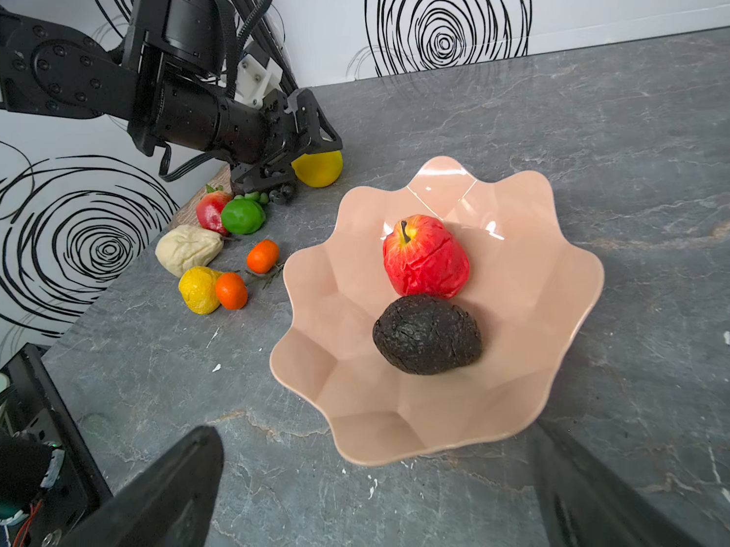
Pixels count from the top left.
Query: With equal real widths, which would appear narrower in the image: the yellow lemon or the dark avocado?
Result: the yellow lemon
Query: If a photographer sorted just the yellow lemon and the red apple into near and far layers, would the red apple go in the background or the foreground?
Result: the foreground
